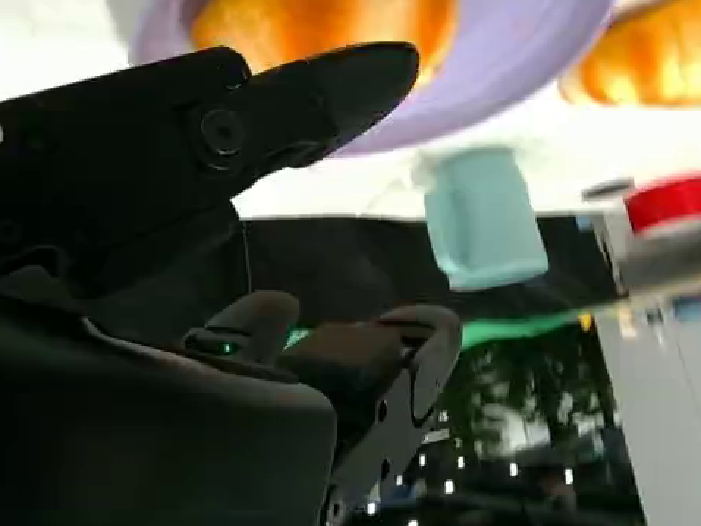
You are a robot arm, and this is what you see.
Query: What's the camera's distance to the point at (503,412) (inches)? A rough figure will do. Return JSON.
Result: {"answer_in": 174}
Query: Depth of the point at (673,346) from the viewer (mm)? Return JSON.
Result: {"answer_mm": 2342}
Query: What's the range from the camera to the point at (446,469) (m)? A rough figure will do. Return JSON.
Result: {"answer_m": 4.59}
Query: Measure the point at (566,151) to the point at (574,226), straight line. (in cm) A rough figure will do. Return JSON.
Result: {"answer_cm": 70}
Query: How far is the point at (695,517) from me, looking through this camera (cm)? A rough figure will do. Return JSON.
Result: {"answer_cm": 232}
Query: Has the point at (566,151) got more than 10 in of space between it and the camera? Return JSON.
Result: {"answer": true}
